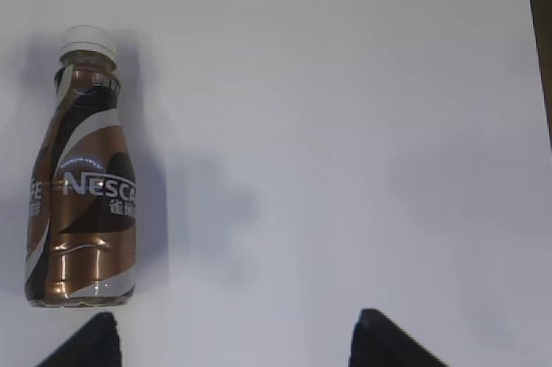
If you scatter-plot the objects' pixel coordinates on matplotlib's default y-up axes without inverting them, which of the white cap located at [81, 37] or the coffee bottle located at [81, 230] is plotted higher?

The coffee bottle

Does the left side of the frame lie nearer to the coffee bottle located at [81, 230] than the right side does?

Yes

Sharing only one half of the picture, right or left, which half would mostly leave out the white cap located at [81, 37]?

Right

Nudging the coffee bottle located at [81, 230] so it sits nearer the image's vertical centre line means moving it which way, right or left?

Right

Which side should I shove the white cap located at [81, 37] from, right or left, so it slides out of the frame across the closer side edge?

Right

